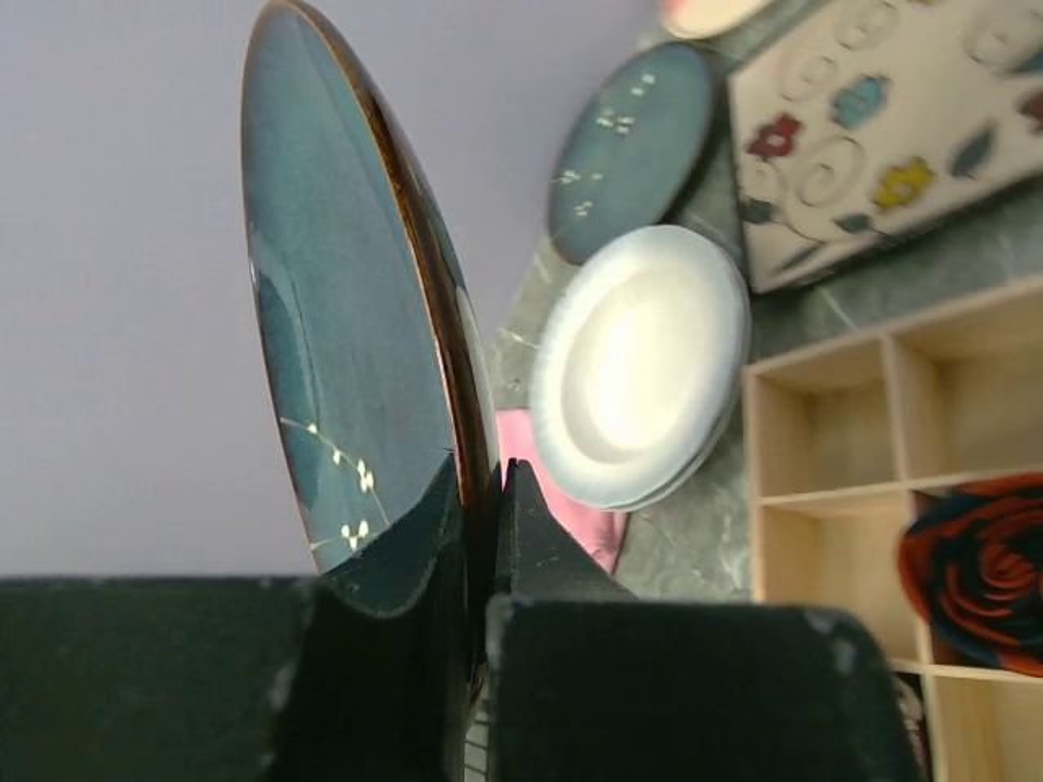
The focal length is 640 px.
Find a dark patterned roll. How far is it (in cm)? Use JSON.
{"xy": [972, 553], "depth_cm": 25.9}
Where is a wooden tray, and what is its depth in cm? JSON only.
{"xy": [867, 424], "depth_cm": 35.1}
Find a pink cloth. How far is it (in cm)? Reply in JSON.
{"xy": [598, 530], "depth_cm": 47.9}
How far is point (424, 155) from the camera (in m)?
0.629
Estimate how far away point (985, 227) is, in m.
0.330
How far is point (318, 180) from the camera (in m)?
0.194
